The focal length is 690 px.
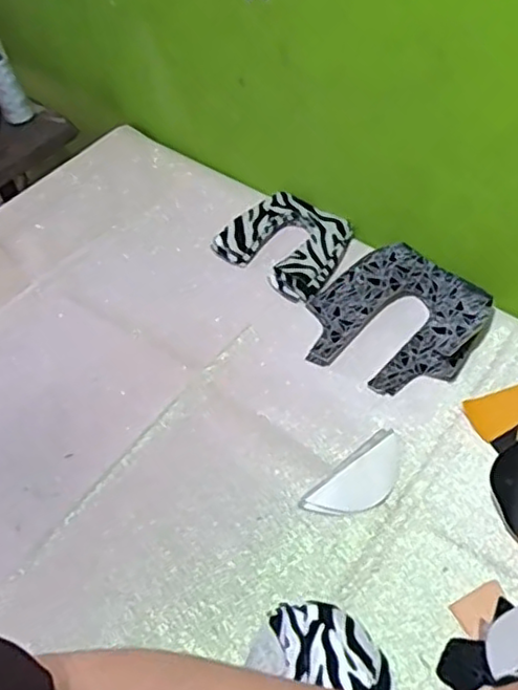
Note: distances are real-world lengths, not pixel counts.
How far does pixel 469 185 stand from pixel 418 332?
17.5cm

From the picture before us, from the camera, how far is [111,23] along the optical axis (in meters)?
1.060

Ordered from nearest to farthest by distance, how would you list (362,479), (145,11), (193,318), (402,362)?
(362,479)
(402,362)
(193,318)
(145,11)

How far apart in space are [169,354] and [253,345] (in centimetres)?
9.8

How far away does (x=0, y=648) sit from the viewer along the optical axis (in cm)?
36.7

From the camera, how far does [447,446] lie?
703 mm

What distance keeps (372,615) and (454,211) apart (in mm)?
440

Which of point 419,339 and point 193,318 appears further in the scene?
point 193,318

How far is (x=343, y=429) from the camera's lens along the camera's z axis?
0.729 meters

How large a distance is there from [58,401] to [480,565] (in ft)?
1.573

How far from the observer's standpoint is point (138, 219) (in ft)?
3.157

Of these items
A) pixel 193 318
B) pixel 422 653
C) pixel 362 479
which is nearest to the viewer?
pixel 422 653

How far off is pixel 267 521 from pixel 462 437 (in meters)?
0.216

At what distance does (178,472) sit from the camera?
2.362ft

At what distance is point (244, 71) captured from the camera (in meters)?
0.861

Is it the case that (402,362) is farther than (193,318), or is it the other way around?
(193,318)

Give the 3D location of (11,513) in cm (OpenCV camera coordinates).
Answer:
(-24.3, 16.4, 71.8)

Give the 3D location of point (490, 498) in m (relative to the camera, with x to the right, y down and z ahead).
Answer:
(0.224, 0.148, 0.663)

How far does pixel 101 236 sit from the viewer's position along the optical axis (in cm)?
94.8

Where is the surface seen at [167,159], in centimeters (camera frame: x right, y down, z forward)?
(-13.7, -27.9, 103.4)

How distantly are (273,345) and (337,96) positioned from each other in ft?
1.004

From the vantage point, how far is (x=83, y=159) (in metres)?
1.062

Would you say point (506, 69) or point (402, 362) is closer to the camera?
point (506, 69)
